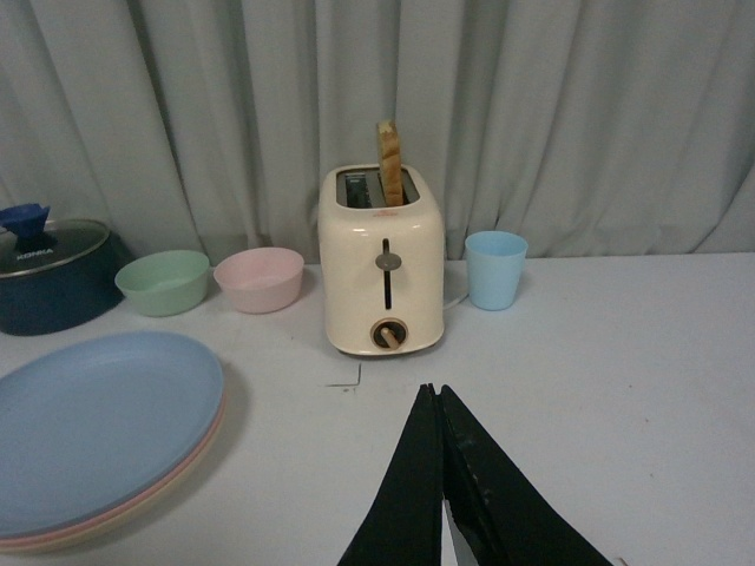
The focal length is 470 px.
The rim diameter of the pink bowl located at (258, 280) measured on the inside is 10.6 centimetres.
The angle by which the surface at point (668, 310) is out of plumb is 90 degrees.
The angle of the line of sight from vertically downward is 60 degrees.
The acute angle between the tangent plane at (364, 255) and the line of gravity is 9 degrees.
